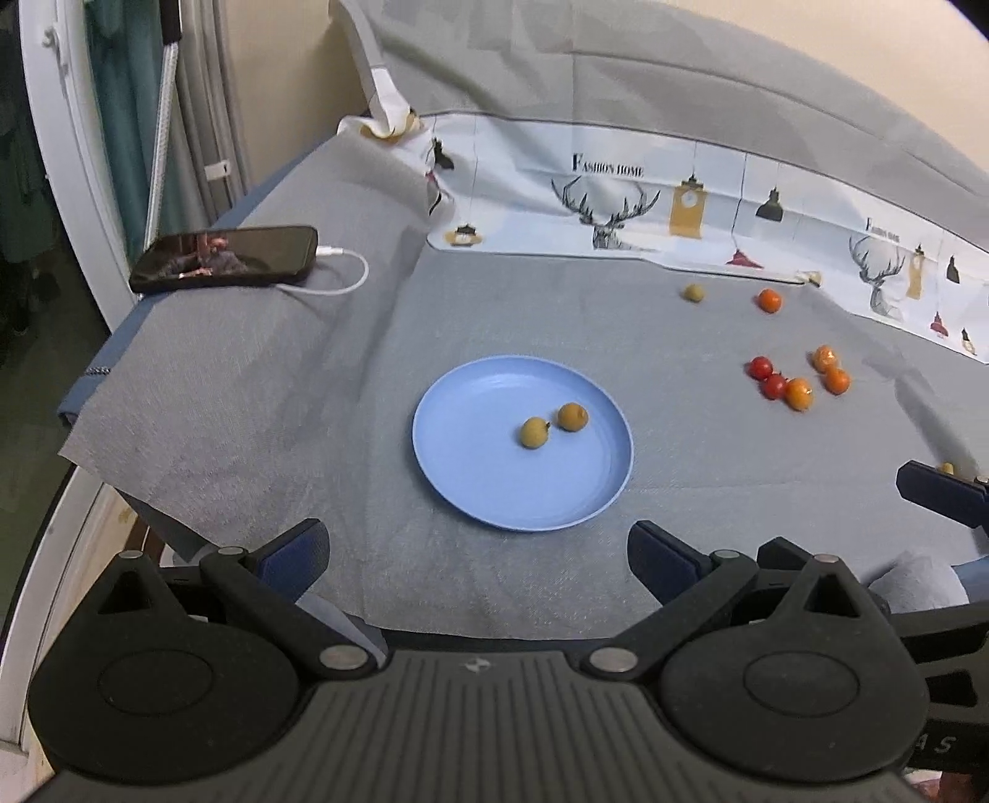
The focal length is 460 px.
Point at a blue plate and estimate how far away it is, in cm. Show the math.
Position in the image: (468, 419)
Endpoints: (413, 443), (632, 443)
Apparent size = 632 − 413 = 219 px
Actual size ≈ 20.0 cm
Distance from the camera = focal length × actual size / apparent size = 460 × 20.0 / 219 = 42.0 cm
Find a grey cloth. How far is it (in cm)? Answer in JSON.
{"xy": [248, 414], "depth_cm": 26.9}
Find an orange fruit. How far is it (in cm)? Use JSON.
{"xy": [798, 397], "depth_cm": 47.1}
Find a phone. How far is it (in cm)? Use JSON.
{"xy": [272, 255], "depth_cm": 32.9}
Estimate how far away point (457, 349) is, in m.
0.51
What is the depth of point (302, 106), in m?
0.79
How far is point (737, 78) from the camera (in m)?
0.53
